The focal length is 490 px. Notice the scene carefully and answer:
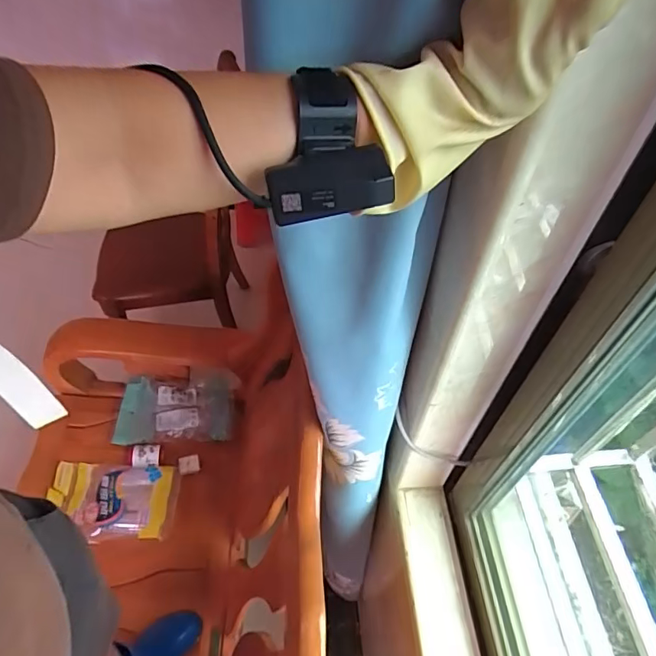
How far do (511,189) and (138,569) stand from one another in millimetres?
1191

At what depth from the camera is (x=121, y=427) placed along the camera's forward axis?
4.298ft

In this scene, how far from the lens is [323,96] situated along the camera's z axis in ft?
0.940

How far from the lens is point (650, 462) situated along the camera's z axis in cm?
83.9

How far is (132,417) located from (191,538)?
351 millimetres

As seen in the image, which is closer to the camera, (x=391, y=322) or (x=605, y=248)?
(x=605, y=248)

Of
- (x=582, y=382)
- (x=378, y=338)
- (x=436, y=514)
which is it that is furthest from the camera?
(x=436, y=514)

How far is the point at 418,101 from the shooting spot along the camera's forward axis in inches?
12.04

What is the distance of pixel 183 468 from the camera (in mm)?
1287

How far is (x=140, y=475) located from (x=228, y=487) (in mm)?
219

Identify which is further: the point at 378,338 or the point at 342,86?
the point at 378,338

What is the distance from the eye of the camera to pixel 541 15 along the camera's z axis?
258mm

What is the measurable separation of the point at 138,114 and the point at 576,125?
26.8cm

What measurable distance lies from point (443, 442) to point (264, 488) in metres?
0.674

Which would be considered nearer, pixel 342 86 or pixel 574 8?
pixel 574 8

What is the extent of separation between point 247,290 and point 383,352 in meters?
1.535

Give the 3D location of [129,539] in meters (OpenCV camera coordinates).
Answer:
(-0.474, 0.505, 1.182)

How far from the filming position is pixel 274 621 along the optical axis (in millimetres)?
895

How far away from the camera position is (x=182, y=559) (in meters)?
1.177

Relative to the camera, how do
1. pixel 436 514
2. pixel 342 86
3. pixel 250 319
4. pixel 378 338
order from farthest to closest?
pixel 250 319, pixel 436 514, pixel 378 338, pixel 342 86

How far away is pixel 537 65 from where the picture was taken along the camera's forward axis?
26.4cm

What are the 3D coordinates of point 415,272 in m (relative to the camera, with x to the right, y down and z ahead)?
(0.081, -0.051, 0.458)

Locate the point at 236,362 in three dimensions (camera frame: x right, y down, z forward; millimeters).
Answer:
(-226, 84, 1222)
